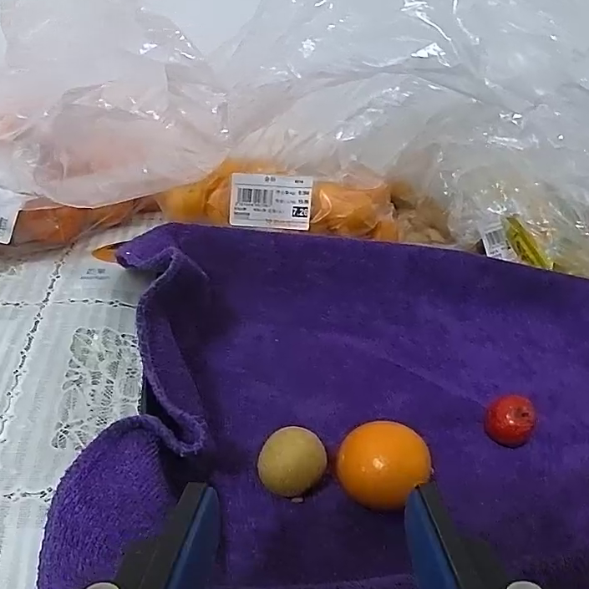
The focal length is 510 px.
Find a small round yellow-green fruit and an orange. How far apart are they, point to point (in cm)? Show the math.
Small round yellow-green fruit: at (294, 459), depth ~ 17.6 cm
Orange: at (383, 459), depth ~ 17.5 cm
Offset in the image plane ~ 3.1 cm
Depth offset = 17.6 - 17.5 = 0.1 cm
Distance = sqrt(offset in the image plane**2 + depth offset**2) = sqrt(3.1**2 + 0.1**2) = 3.1 cm
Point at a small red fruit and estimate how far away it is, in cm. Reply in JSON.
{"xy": [512, 418], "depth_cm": 22.1}
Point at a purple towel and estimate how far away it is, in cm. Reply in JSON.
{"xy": [261, 332], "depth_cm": 25.9}
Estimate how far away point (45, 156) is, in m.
0.235
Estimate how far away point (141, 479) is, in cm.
13.8
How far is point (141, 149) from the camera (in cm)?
22.2
